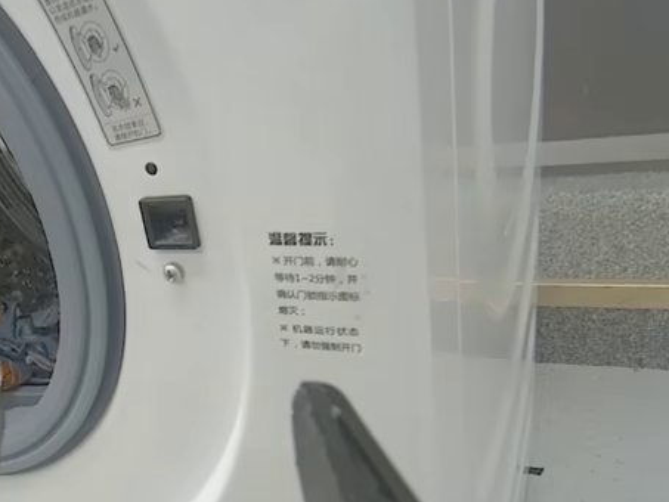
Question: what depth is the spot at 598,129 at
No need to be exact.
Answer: About 119 cm.

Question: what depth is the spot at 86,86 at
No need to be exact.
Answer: About 27 cm.

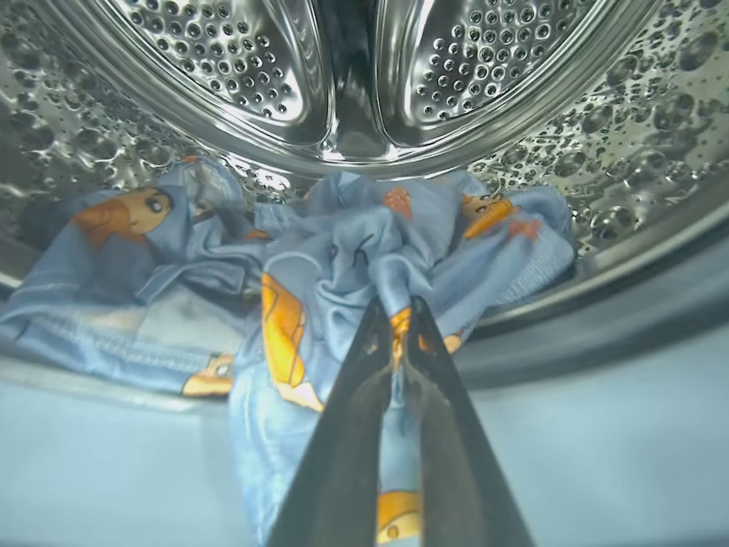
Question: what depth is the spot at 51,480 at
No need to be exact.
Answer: About 14 cm.

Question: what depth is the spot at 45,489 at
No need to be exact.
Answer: About 14 cm.

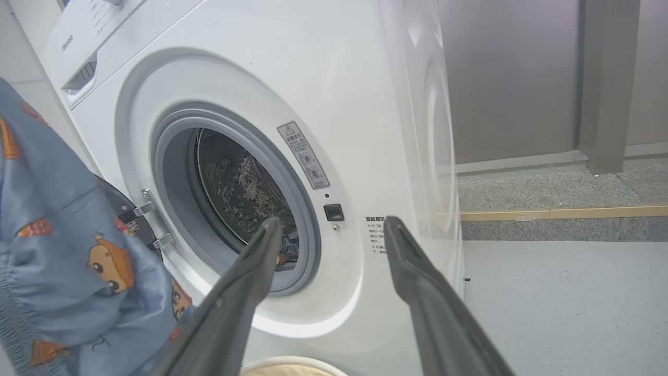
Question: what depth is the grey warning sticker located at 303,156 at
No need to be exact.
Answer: About 30 cm.

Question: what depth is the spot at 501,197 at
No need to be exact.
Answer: About 90 cm.

